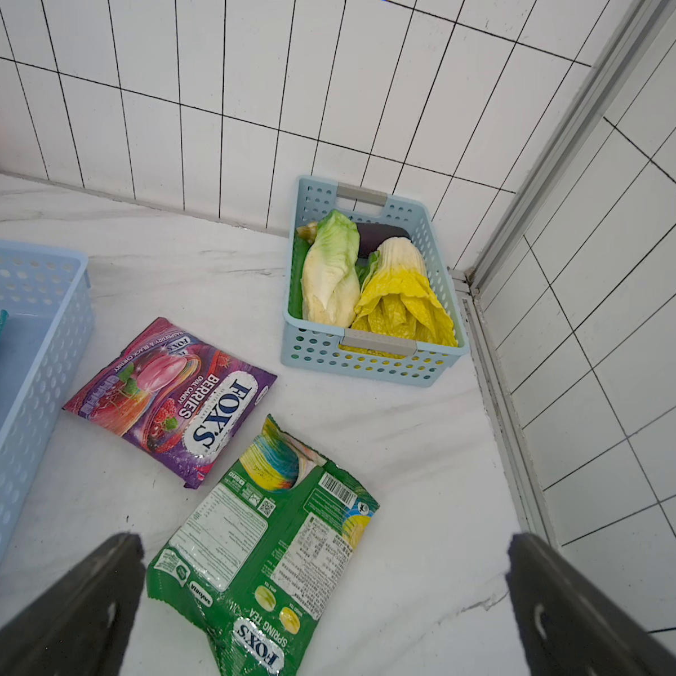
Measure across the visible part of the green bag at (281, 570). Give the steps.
Physical size ≈ 12.6 cm
Edge pixels: (201, 505), (325, 606)
Size in the image = √((325 − 201)² + (606 − 505)²) = 160 px
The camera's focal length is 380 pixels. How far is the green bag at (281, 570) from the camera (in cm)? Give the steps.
Depth = focal length × physical size / size in the image = 380 × 12.6 / 160 = 29.9 cm
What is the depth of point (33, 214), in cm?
50.9
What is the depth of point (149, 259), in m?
0.506
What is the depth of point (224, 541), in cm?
30.9
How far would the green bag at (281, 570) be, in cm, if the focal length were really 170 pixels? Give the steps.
Depth = focal length × physical size / size in the image = 170 × 12.6 / 160 = 13.4 cm
